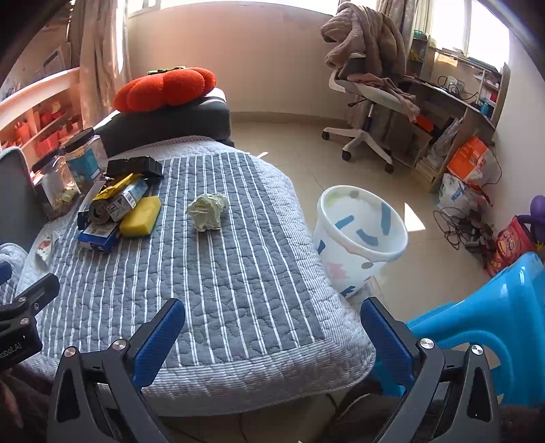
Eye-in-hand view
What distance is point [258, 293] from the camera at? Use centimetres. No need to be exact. 28
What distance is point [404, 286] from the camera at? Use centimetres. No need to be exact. 63
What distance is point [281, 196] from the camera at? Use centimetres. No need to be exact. 42
